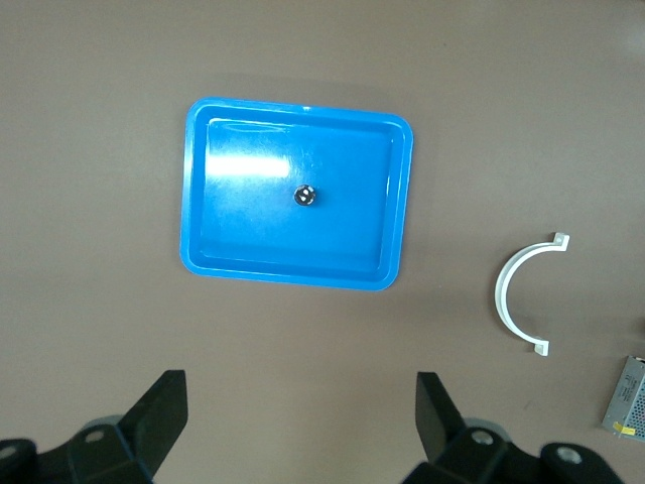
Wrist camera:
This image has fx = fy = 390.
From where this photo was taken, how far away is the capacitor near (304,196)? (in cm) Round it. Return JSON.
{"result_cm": 56}
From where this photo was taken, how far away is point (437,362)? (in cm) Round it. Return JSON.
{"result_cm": 65}
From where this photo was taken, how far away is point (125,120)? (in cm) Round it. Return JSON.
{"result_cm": 59}
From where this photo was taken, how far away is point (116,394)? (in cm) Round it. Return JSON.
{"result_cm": 65}
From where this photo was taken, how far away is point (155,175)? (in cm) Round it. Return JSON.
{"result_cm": 60}
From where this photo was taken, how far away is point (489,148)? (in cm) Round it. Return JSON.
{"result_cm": 61}
